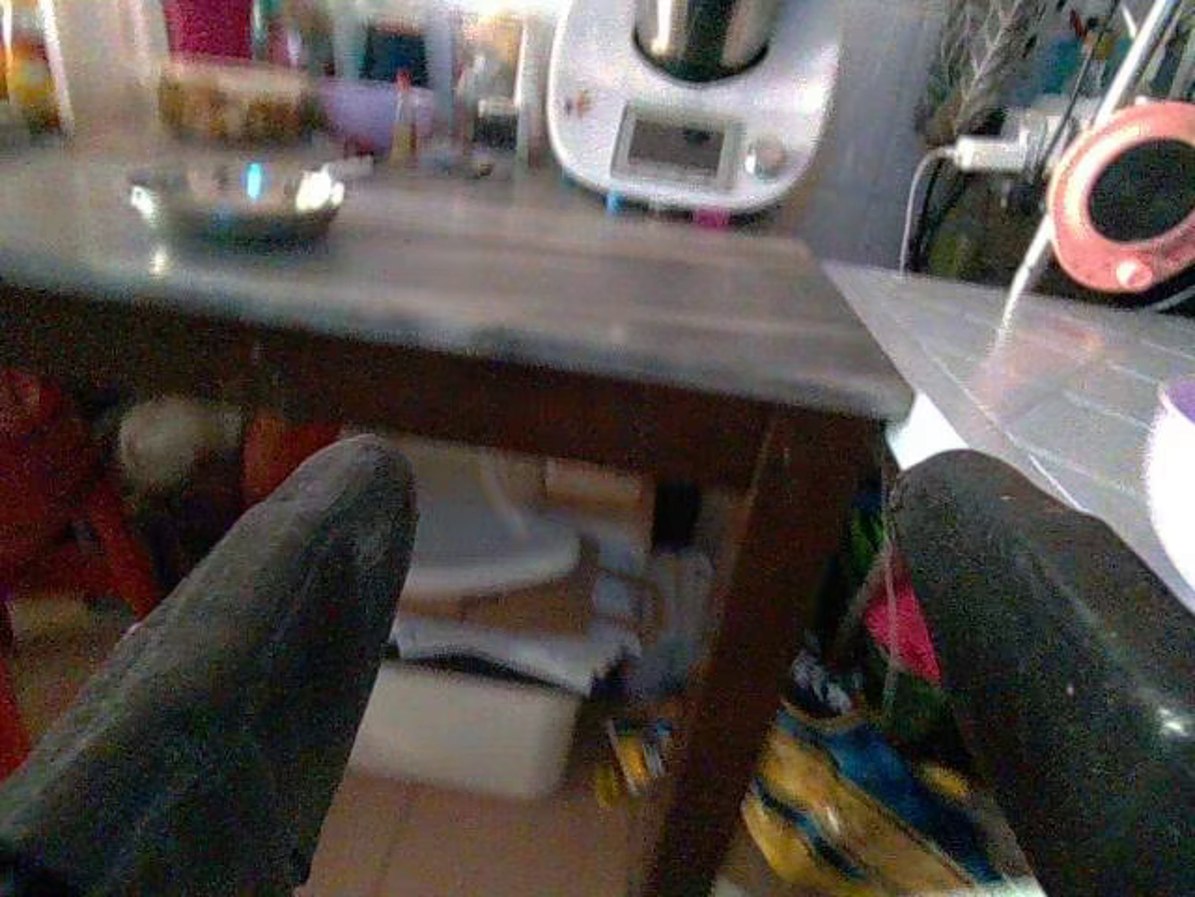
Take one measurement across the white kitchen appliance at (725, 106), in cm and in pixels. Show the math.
True span ~ 27.8 cm
Endpoints: (548, 106), (829, 106)
Apparent span = 829 - 548 = 281 px
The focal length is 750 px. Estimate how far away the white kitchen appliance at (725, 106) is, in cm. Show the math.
Distance from the camera = focal length * true span / apparent span = 750 * 27.8 / 281 = 74.2 cm
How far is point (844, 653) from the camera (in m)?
0.905
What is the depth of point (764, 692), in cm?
50.9
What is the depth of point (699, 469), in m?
0.446
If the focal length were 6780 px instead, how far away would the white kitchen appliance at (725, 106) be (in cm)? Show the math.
Distance from the camera = focal length * true span / apparent span = 6780 * 27.8 / 281 = 670.8 cm
